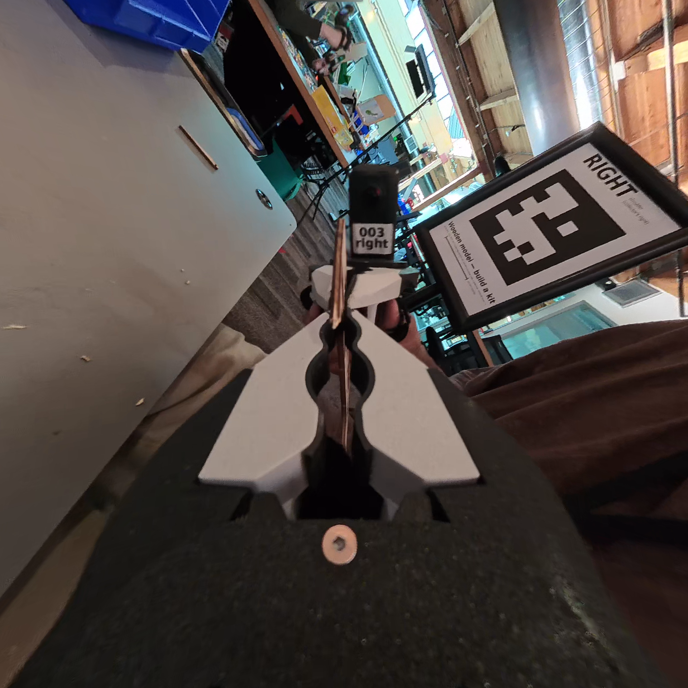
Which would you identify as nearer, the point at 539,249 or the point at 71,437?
the point at 71,437

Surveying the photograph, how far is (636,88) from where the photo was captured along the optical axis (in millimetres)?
2851

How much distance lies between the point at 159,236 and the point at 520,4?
4462 mm

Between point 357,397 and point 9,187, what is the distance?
1.770 ft

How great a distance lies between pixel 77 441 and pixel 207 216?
9.69 inches

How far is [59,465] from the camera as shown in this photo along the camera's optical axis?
0.126 m

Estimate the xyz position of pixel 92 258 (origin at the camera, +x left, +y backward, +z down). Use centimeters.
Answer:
(15.6, -17.9, -5.3)

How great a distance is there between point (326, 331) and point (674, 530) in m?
0.260

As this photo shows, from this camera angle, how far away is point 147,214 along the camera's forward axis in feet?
0.764

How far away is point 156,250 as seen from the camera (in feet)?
0.735

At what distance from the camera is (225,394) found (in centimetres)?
8.6

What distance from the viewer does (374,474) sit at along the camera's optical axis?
7.2 centimetres

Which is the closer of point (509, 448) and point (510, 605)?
point (510, 605)

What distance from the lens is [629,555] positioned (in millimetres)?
189

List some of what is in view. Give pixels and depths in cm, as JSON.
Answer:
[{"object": "table", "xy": [93, 223], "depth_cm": 18.9}]

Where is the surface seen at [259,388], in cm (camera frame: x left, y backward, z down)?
(2.6, -8.8, 1.4)

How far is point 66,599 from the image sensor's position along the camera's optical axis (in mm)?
122

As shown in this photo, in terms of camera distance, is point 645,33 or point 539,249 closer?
point 539,249
